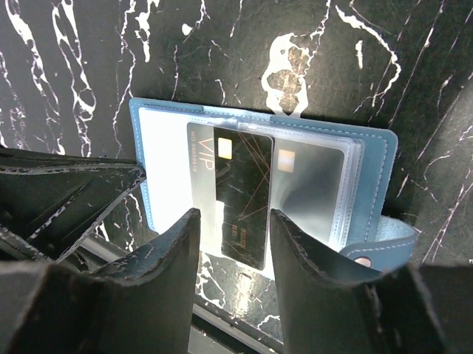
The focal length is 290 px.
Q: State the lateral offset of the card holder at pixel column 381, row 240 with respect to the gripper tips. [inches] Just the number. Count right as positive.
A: 3
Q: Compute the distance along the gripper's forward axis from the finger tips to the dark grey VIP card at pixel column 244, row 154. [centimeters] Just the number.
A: 3
